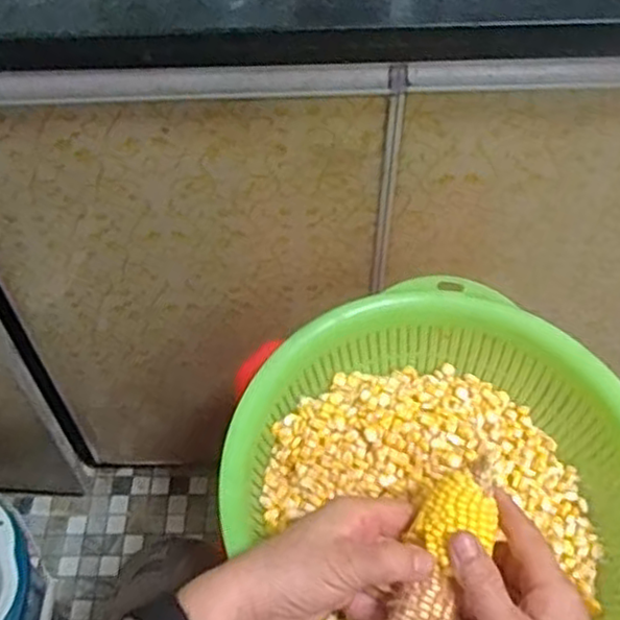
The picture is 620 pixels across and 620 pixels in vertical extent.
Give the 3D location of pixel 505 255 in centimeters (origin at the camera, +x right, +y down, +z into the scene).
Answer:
(20.3, -5.8, 73.8)

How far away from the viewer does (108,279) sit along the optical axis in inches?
29.64

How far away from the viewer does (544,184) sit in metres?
0.655

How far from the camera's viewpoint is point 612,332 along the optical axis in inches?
33.78

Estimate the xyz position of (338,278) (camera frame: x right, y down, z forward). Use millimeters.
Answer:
(31, -35, 765)

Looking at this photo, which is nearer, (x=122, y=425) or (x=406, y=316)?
(x=406, y=316)

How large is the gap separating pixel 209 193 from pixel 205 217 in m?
0.035

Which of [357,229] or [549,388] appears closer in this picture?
[549,388]

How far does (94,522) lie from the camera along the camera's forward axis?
3.592 ft

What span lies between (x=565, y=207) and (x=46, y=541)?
0.884 metres

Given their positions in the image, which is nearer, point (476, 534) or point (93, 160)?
point (476, 534)

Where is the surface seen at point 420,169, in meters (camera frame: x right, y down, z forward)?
(0.100, -0.128, 0.637)

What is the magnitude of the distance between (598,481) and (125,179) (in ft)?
1.547

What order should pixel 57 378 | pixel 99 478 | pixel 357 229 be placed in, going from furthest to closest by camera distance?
pixel 99 478 → pixel 57 378 → pixel 357 229

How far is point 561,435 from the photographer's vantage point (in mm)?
601

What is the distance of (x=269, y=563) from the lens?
428mm

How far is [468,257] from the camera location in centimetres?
73.7

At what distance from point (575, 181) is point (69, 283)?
52.0 centimetres

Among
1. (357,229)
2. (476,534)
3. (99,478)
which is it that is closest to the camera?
(476,534)

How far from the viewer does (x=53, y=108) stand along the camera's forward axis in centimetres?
56.8

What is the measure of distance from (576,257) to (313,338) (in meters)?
0.316

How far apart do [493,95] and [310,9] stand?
177 mm

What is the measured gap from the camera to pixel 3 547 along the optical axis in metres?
0.807
